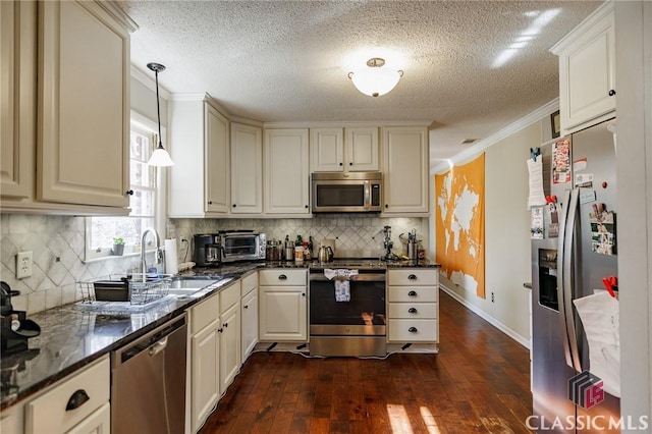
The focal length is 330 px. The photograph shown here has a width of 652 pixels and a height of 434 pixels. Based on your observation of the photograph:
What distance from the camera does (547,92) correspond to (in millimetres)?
2752

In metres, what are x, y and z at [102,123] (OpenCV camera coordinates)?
(-1.04, -0.44, 1.54)

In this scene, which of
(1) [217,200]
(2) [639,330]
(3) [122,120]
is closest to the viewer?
(2) [639,330]

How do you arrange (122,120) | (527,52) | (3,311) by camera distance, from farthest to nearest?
(527,52)
(122,120)
(3,311)

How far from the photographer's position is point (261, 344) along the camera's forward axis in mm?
3361

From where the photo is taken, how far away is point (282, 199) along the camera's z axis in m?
3.58

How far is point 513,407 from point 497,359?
87 cm

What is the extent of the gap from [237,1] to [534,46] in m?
1.77

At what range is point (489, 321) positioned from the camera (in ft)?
13.8

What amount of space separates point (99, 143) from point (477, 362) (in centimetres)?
335

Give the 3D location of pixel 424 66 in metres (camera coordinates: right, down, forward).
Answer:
(0.68, -1.05, 2.30)

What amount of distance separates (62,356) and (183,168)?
2.01 m

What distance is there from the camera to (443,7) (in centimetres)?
167

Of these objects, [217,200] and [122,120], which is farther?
[217,200]

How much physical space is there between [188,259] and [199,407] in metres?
1.45

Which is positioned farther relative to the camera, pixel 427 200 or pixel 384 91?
pixel 427 200

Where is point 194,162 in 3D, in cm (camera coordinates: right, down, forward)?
(-114, -47, 284)

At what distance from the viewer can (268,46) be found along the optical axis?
202 cm

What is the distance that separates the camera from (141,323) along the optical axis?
141 centimetres

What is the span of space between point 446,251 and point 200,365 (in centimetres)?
483

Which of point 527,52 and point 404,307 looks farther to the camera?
point 404,307

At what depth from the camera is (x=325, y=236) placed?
386 centimetres

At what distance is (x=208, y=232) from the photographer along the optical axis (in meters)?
3.52
